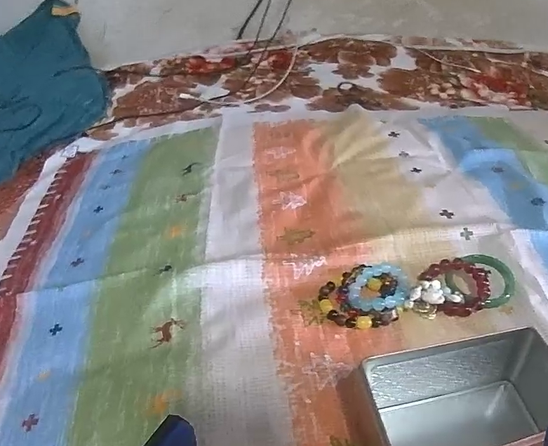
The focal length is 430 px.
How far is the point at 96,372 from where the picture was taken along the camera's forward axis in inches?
13.92

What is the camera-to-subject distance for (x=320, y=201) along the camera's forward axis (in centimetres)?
55.1

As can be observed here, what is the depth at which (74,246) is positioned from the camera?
0.525 m

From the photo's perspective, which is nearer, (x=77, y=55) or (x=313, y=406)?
(x=313, y=406)

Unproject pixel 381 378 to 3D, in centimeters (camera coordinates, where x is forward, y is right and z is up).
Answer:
(27.6, 7.2, -10.6)

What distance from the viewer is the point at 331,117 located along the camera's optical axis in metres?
0.782

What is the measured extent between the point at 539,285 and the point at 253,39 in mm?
938

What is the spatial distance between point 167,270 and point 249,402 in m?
0.182

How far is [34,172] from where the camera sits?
726 mm

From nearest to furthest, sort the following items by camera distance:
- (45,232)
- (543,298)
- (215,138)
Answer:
1. (543,298)
2. (45,232)
3. (215,138)

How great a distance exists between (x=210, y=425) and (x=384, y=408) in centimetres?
13.4

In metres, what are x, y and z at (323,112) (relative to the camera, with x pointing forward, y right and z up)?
(0.809, 0.087, 0.213)

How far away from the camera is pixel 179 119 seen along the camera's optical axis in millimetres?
826

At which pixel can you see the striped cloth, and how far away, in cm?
[137,274], 44.8 cm

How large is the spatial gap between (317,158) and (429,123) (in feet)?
0.848

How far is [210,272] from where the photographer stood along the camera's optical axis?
435 mm

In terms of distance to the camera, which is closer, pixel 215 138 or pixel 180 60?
pixel 215 138

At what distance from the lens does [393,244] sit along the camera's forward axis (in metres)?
0.456

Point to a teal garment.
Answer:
(17, 97)
